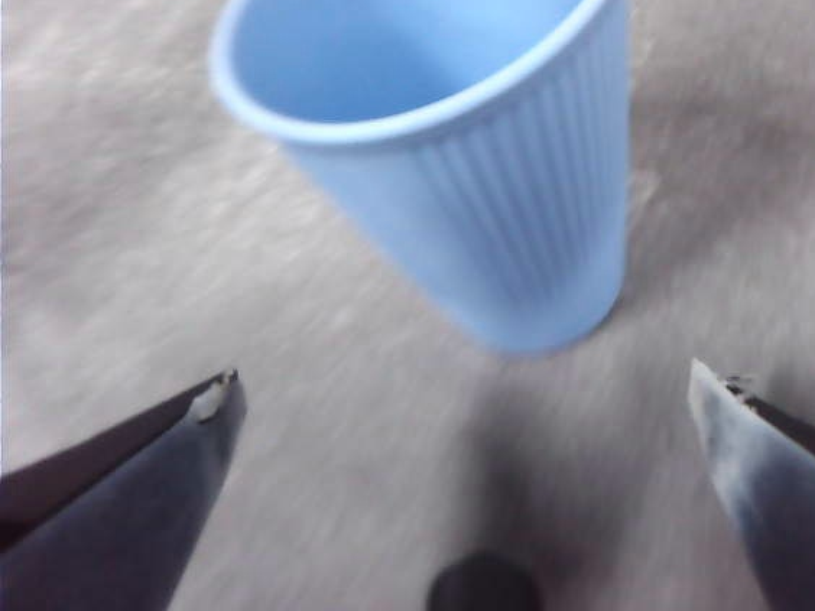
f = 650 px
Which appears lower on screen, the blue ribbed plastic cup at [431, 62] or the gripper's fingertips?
the gripper's fingertips
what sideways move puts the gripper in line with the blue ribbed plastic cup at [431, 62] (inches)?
0.4 to the left
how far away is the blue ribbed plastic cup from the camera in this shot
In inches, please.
7.0
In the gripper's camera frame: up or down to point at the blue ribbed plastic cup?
up
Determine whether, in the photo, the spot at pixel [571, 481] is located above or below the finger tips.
below
